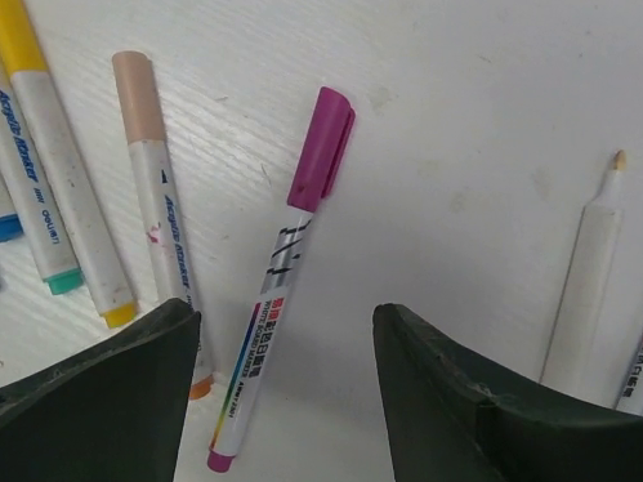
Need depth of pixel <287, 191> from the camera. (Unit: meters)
0.182

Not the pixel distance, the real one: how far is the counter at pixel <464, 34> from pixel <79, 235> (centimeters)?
15.2

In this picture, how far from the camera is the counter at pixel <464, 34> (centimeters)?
18.2

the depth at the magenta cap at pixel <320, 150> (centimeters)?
17.2

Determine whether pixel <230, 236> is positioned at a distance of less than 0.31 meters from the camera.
Yes.

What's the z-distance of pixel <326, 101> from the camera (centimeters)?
17.1

